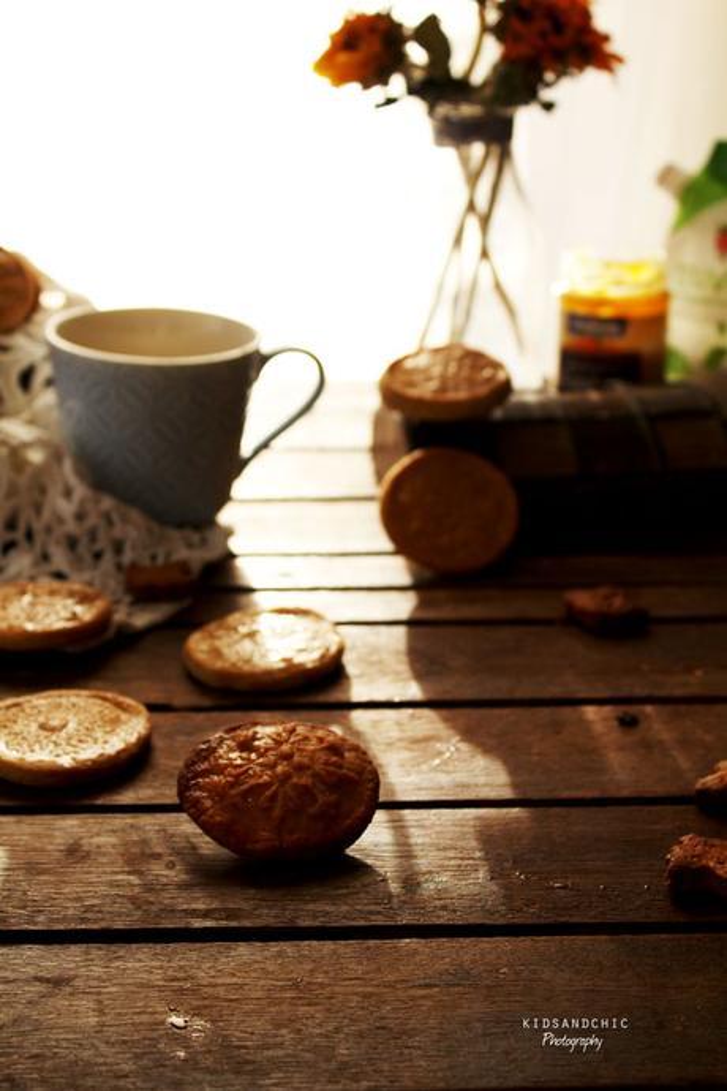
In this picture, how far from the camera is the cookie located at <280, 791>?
Approximately 86.1 centimetres.
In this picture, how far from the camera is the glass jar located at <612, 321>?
Approximately 122.8 centimetres.
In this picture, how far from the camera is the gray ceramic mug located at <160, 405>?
Approximately 104.3 centimetres.
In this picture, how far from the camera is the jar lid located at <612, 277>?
Approximately 125.1 centimetres.
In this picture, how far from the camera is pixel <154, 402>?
Approximately 104.2 centimetres.
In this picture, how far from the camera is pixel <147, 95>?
Approximately 158.8 centimetres.
